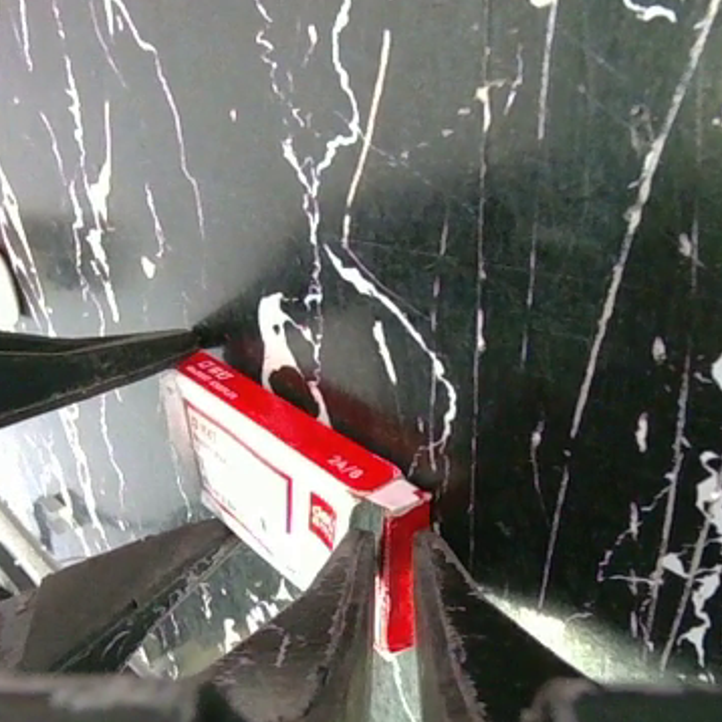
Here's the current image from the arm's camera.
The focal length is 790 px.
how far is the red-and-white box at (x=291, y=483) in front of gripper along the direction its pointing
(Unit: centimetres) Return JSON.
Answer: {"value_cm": 1.7}
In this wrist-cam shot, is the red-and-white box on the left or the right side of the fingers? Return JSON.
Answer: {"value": "left"}
